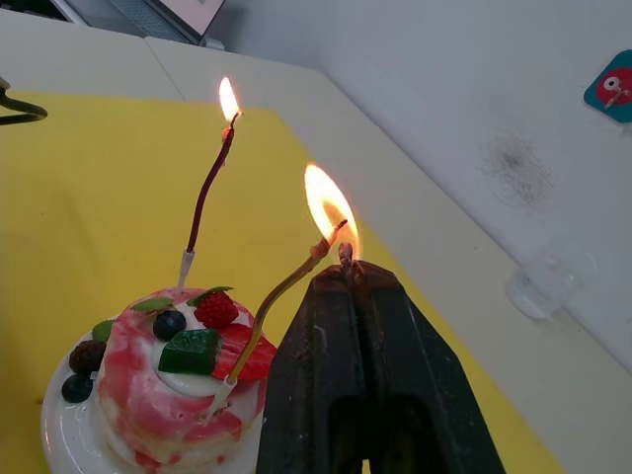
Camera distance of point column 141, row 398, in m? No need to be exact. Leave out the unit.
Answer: 0.15
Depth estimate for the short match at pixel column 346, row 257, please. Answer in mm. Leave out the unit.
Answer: 98
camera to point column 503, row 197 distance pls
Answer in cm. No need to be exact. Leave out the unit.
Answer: 65
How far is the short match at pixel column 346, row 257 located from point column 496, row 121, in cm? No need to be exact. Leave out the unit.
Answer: 66
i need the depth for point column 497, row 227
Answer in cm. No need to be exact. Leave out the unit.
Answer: 66
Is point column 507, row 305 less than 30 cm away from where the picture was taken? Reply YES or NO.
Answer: NO
